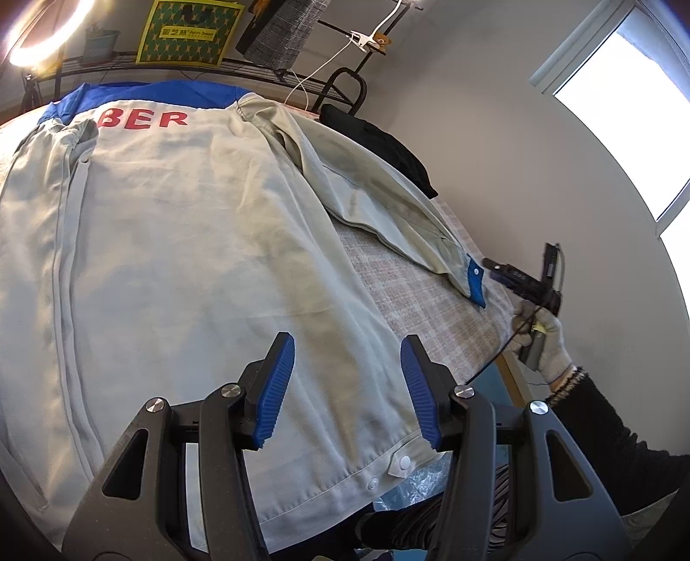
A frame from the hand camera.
Ranking the spot at pixel <552, 373> and the spot at pixel <287, 439> by depth, the farther comes out as the spot at pixel <552, 373>.
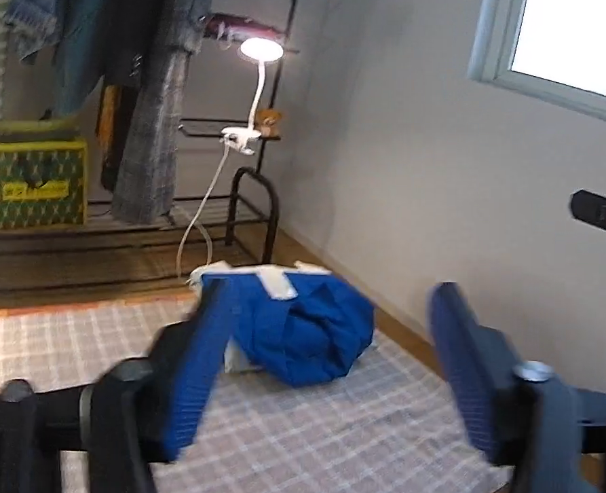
Ranking the spot at pixel <566, 218> and the spot at pixel <239, 179> by depth, the farther comes out as the spot at pixel <239, 179>.
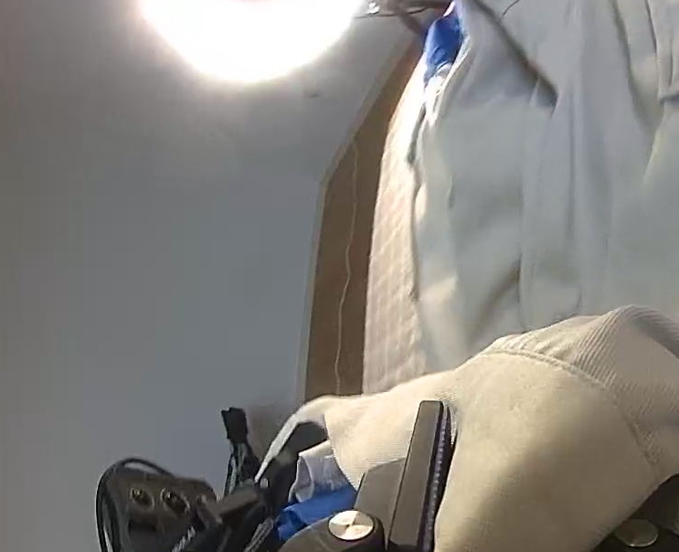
Ranking the spot at pixel <80, 312> and the spot at pixel <618, 407> by depth, the farther comes out as the spot at pixel <80, 312>.
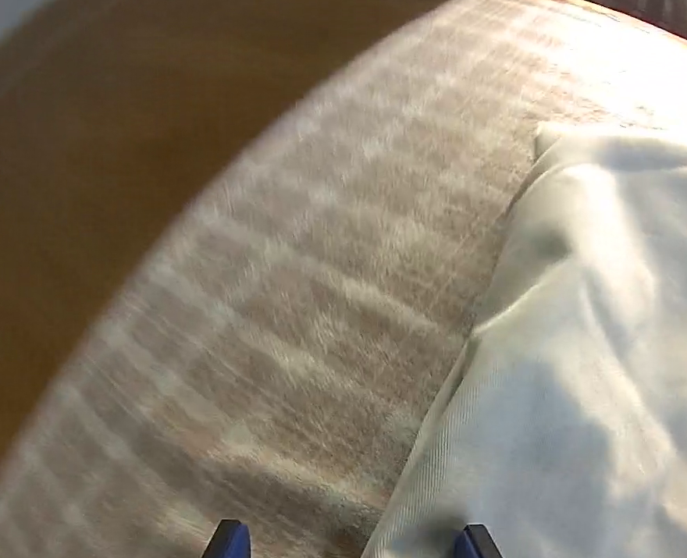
Ranking the spot at pixel <568, 204> and the spot at pixel <101, 118> by depth, the farther comes out as the spot at pixel <101, 118>.
